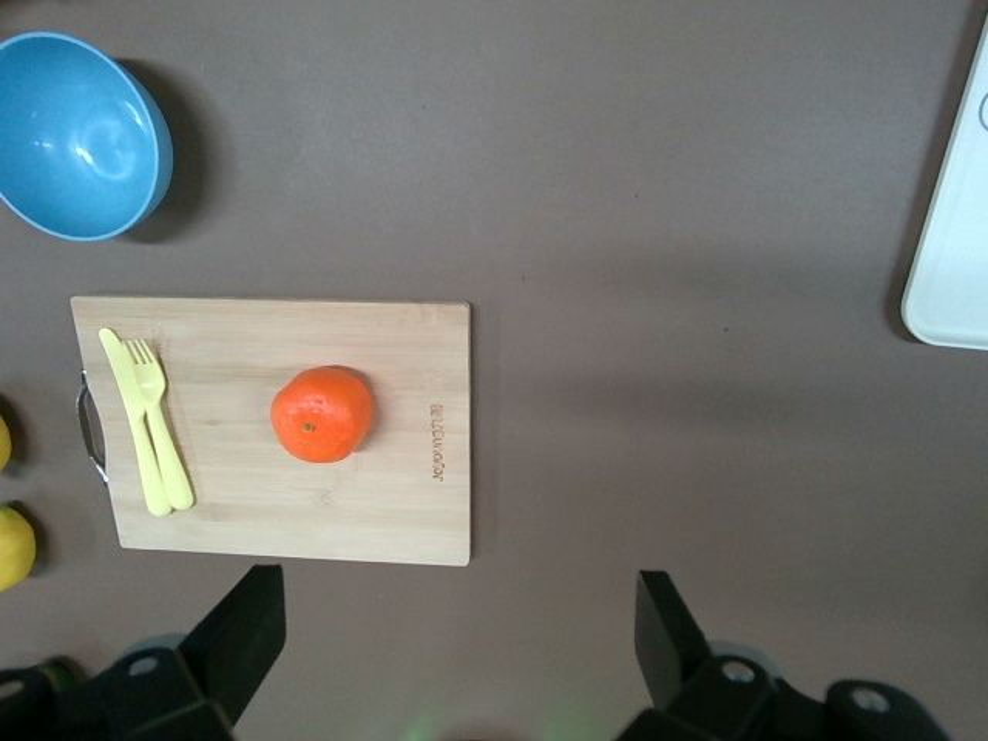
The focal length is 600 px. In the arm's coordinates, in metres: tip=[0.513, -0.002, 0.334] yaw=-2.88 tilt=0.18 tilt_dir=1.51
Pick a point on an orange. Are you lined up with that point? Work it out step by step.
Orange: at (321, 414)
Where the gripper would land: (509, 346)
Offset right in the image: about -0.138 m
Offset up in the image: about -0.037 m
Image right, in the arm's axes = (cos(yaw), sin(yaw)) = (cos(-2.88), sin(-2.88)) = (-0.966, -0.259)
Image up, in the arm's axes = (-sin(yaw), cos(yaw)) = (0.259, -0.966)
Move = offset right * image right + offset up * image up = -0.138 * (-0.966, -0.259) + (-0.037) * (0.259, -0.966) = (0.124, 0.071) m
Target = tip + move = (0.513, -0.002) + (0.124, 0.071) = (0.637, 0.069) m
Distance to move = sqrt(0.124^2 + 0.071^2) = 0.143 m
Lined up (within 0.02 m)? 0.143 >= 0.02, so no
